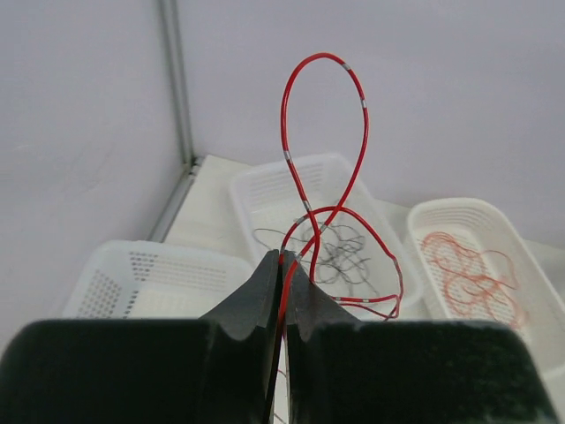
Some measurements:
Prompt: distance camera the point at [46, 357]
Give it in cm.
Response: about 3.1 cm

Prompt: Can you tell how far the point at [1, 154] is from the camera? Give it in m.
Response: about 0.340 m

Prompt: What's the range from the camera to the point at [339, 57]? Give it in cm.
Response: about 57.7 cm

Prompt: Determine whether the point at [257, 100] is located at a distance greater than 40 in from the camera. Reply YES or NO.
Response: NO

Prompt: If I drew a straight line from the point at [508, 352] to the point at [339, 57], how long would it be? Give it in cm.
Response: about 61.6 cm

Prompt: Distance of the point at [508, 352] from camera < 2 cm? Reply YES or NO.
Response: NO

